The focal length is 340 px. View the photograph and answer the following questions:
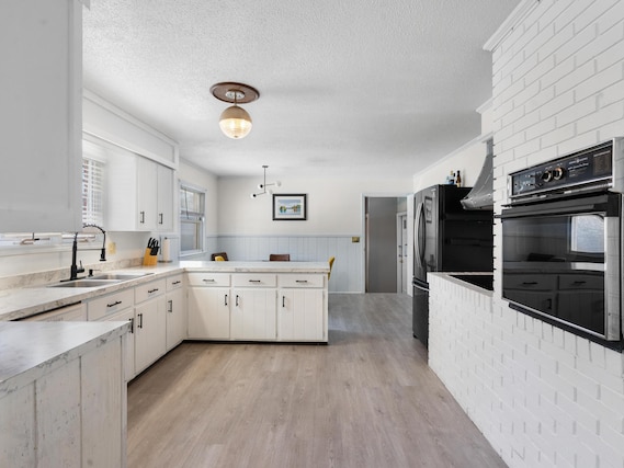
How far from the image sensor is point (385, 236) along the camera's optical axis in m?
7.50

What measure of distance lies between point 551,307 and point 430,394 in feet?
4.75

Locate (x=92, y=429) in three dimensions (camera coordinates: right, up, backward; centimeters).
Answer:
(-70, -63, -109)

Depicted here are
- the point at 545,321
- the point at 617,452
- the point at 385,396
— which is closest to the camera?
the point at 617,452

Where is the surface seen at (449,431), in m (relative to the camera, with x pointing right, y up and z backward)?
(0.84, -1.20, -2.06)

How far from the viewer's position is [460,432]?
205cm

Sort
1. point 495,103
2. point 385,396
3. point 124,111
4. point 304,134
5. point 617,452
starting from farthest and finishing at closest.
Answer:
point 304,134, point 124,111, point 385,396, point 495,103, point 617,452

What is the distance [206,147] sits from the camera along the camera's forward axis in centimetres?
438

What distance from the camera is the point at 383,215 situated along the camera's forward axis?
295 inches

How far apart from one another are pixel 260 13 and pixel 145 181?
7.83ft

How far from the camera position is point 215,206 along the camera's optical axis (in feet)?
21.6

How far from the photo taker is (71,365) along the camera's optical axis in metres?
1.01

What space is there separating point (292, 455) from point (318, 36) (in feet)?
7.68

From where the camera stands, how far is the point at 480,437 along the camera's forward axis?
1.99m

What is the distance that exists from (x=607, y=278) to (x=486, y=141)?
2235 mm

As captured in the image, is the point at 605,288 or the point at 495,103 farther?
the point at 495,103

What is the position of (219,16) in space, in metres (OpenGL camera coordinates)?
(-0.48, 1.12, -1.76)

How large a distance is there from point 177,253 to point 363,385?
3.25m

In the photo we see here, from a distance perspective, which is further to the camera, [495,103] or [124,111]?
[124,111]

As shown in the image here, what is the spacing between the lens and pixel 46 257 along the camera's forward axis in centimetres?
265

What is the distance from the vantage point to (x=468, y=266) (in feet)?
10.8

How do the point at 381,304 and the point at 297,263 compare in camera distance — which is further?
the point at 381,304

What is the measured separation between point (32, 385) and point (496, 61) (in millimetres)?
2537
